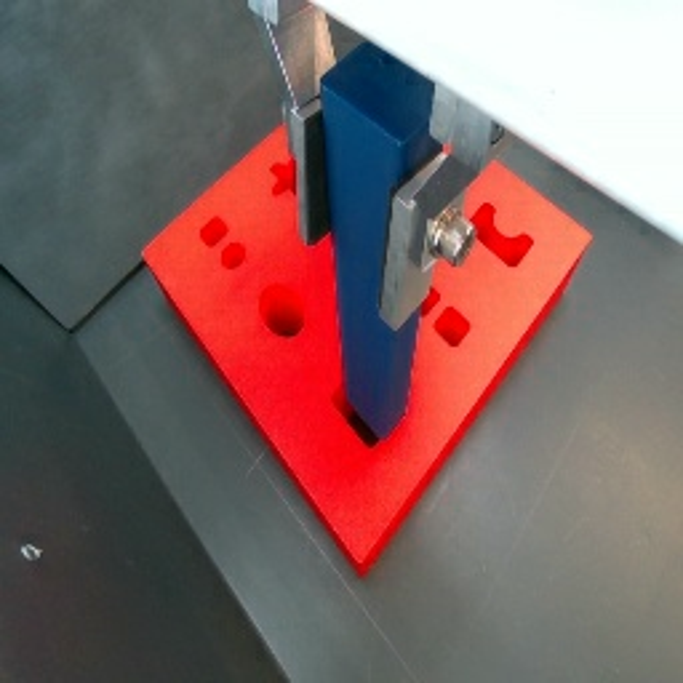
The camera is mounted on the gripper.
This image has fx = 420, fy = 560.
Along the camera's viewing axis, the spot at pixel (308,612) is 26 cm out.
The camera is separated from the spot at pixel (132,454) by 29 cm.
Comparing the spot at pixel (350,116) and the spot at pixel (41,76), the smaller distance from the camera belongs to the spot at pixel (350,116).
Measured point to point, the spot at pixel (308,612) and the spot at pixel (41,76) are 35 cm apart.
Straight-line distance, the spot at pixel (350,116) to the spot at pixel (185,606): 20 cm.
The Euclidean distance from the spot at pixel (433,385) to the spot at pixel (153,596) measures 17 cm.
For the spot at pixel (433,385) versus the spot at pixel (153,596), the deeper object is the spot at pixel (433,385).
The z-distance from the camera to the spot at pixel (185,606) is 22 cm.
